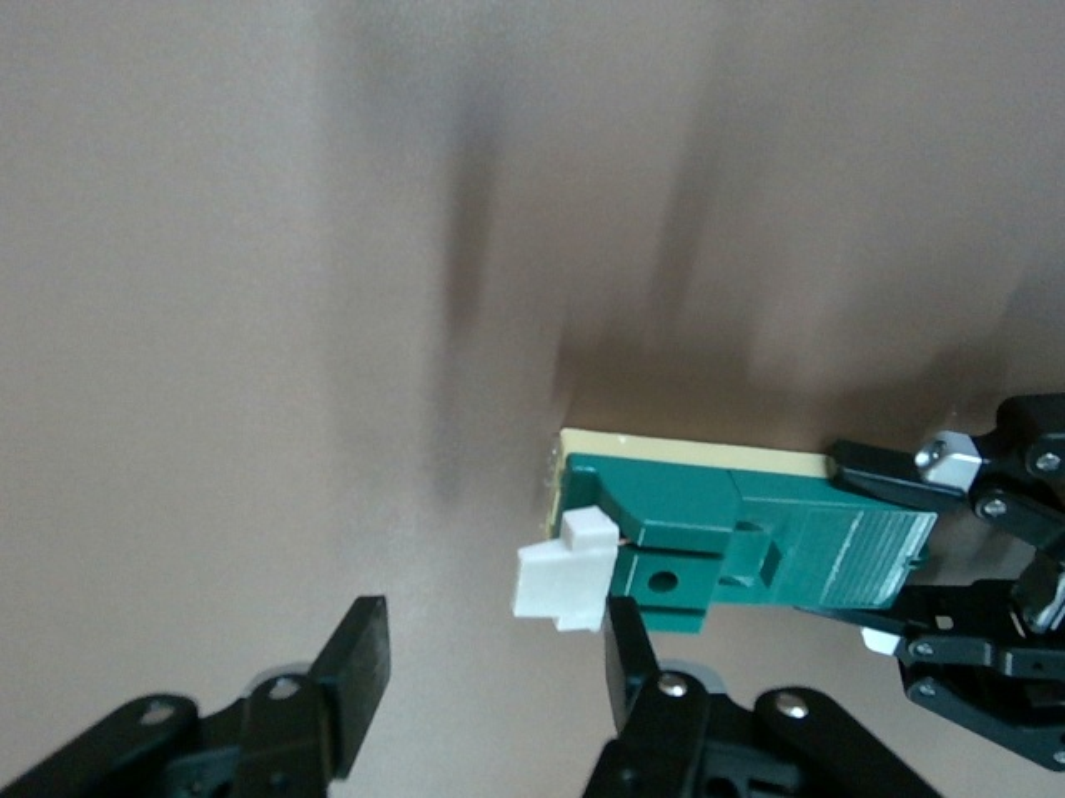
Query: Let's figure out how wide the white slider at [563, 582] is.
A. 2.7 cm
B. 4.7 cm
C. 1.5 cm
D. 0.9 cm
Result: A
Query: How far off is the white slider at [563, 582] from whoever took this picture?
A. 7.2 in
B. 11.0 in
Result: A
